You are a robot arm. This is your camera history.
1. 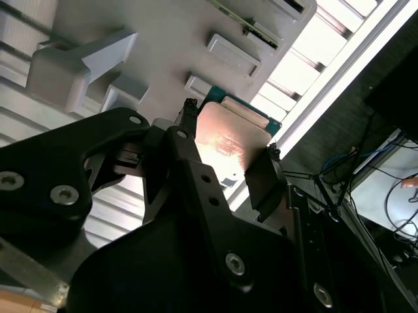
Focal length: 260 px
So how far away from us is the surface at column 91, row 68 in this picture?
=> 18.3 centimeters, roughly.
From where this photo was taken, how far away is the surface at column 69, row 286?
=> I'd estimate 5.5 centimeters.
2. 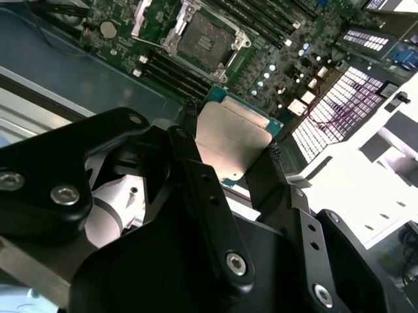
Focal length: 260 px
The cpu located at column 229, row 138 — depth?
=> Looks like 14.4 centimeters.
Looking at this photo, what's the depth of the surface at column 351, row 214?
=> It's roughly 52.8 centimeters from the lens.
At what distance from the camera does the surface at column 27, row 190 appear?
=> Roughly 5.9 centimeters.
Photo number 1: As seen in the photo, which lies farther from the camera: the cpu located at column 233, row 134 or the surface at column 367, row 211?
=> The surface at column 367, row 211, it's more distant.
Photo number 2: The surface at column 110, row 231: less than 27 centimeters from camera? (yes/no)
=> No.
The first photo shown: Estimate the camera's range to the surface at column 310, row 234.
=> It's 8.9 centimeters away.
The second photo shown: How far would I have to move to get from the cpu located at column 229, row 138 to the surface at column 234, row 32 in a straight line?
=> approx 23.8 centimeters
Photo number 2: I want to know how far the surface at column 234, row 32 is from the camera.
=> It's about 32.9 centimeters away.
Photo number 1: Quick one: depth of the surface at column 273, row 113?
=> The camera is 31.4 centimeters from the surface at column 273, row 113.
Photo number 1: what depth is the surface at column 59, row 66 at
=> The surface at column 59, row 66 sits about 14.4 centimeters away.
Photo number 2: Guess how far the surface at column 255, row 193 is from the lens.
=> I'd say 14.1 centimeters.
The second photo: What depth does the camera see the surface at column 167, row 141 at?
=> About 10.5 centimeters from the camera.
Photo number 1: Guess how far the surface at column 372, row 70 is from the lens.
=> Looks like 109.6 centimeters.
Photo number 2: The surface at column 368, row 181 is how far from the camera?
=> Depth: 48.3 centimeters.
